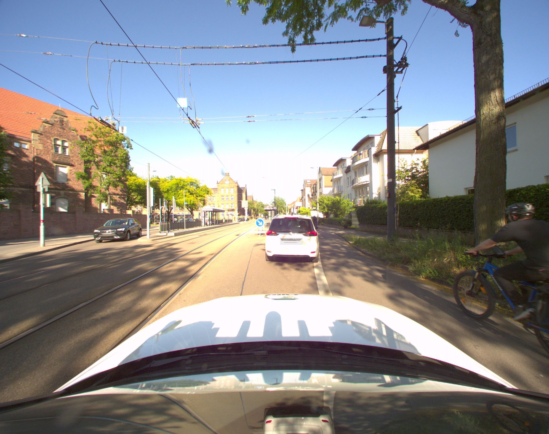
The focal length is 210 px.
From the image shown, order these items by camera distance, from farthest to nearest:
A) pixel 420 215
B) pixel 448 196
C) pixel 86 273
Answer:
pixel 420 215 → pixel 448 196 → pixel 86 273

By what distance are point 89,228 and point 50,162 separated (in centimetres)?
1740

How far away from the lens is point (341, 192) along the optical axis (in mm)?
35396

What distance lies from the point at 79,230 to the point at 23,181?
17465 mm

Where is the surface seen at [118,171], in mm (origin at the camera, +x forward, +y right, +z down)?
(37489, -29261, -7973)

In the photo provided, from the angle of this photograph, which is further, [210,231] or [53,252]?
[210,231]

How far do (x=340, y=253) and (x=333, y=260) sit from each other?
1592 millimetres

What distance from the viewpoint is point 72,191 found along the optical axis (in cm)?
3145

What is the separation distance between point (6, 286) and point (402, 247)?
434 inches

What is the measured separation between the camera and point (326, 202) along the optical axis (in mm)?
30771

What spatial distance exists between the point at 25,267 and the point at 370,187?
90.7 ft

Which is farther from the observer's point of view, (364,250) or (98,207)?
(98,207)

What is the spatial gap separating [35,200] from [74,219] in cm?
1660

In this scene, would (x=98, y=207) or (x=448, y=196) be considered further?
(x=98, y=207)

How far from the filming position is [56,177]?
30275 millimetres

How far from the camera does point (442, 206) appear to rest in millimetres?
9704

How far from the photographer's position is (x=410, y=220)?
12.0m

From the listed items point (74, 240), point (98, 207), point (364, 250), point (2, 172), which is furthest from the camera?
point (98, 207)

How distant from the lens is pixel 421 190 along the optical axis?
16361 mm

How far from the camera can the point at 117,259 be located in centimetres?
817

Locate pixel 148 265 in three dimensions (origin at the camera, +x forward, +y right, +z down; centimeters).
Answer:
(674, -426, 162)

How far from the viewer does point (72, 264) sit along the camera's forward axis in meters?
7.41

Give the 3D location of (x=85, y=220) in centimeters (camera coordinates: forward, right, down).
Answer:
(2126, -2001, 47)
